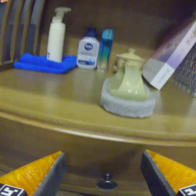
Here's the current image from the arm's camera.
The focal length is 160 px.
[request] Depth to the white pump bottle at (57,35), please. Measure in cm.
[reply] around 38.0 centimeters
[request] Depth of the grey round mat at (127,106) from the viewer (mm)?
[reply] around 179 millimeters
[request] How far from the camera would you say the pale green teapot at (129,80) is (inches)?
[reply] around 7.6 inches
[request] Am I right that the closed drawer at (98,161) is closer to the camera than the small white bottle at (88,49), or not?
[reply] yes
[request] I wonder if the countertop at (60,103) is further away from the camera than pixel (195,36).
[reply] no
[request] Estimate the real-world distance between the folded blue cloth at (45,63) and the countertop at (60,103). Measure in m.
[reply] around 0.198 meters
